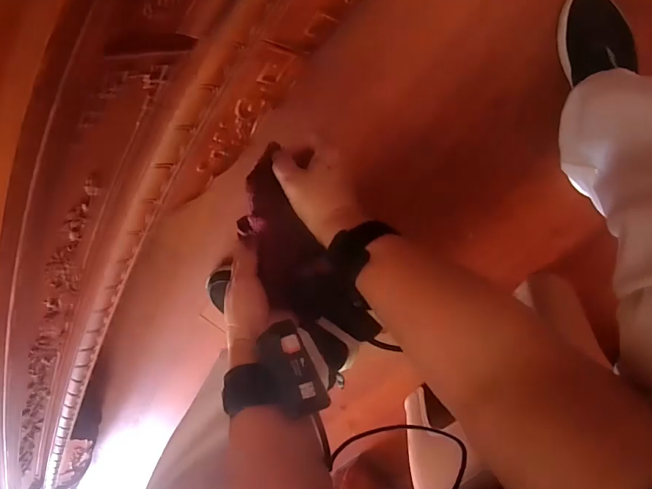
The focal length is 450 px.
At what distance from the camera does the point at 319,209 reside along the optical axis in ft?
1.219

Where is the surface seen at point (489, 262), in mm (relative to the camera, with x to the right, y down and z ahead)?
(204, 19, 540)

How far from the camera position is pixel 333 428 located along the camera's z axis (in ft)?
2.312

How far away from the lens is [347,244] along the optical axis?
0.342 metres

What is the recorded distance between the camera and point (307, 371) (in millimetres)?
321

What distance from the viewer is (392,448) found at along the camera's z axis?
77.4 centimetres

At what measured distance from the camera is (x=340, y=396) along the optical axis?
2.297 feet

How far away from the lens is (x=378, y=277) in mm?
321

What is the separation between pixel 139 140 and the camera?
0.325 meters

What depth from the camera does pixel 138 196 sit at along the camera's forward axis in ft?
1.217
